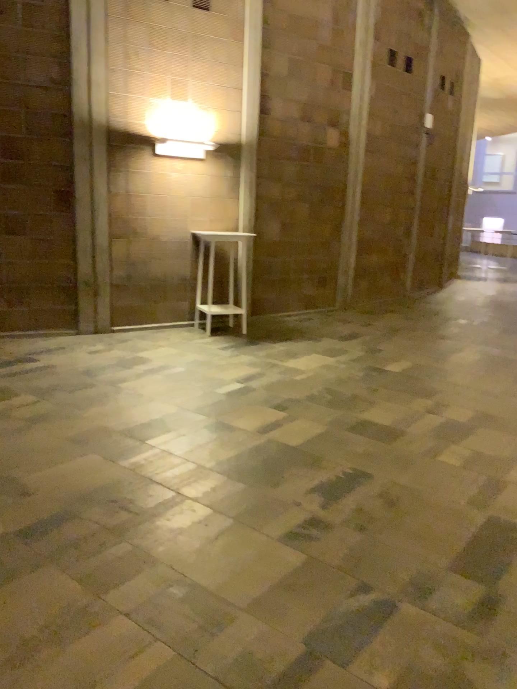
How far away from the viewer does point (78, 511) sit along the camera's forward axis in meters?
2.71

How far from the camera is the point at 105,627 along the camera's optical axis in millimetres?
1996

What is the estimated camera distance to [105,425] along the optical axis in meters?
3.79

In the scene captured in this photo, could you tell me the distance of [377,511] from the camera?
2838 millimetres

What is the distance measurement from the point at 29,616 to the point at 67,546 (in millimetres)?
418

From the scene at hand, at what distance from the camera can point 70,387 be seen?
4484 millimetres

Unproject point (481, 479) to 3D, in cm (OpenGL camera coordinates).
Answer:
(127, -80, -324)

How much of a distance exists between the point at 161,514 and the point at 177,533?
0.59 feet

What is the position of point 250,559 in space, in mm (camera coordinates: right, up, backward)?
(-30, -940, -2416)

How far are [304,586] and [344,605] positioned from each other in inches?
7.0

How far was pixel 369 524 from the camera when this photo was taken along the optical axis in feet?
8.91

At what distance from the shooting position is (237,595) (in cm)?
219

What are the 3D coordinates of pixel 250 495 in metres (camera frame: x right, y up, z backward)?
(-0.04, -0.82, -2.95)

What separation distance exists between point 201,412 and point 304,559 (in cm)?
184

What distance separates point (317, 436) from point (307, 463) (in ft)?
1.38

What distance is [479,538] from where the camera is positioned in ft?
8.68

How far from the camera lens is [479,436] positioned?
12.7ft
